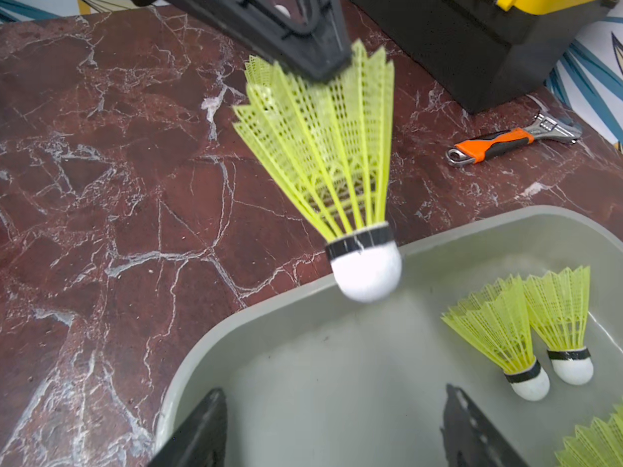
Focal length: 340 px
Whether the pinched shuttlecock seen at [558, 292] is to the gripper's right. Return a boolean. True
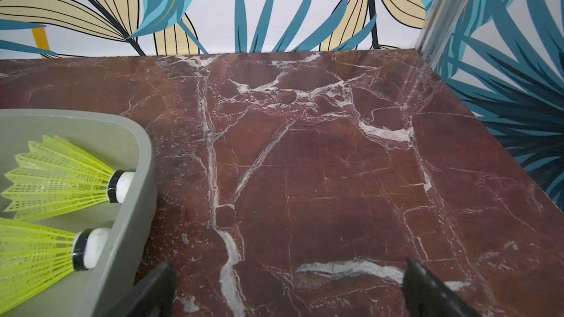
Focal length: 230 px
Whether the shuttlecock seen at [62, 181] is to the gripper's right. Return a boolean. False
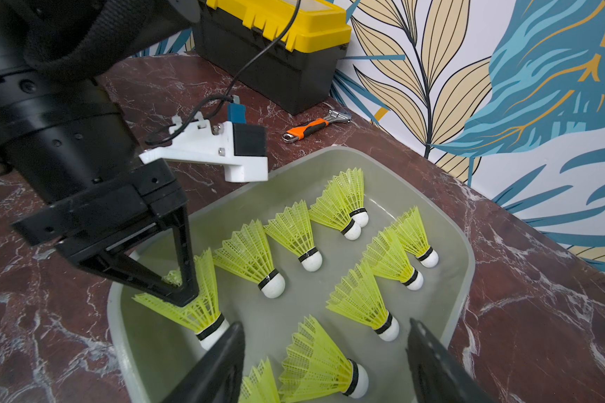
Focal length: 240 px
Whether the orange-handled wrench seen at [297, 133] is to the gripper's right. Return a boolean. False
